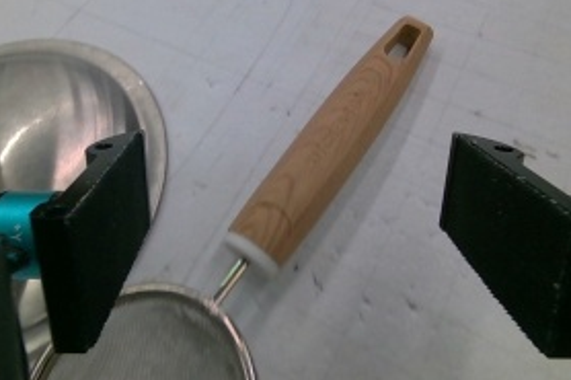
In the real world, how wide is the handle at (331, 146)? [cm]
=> 2.3 centimeters
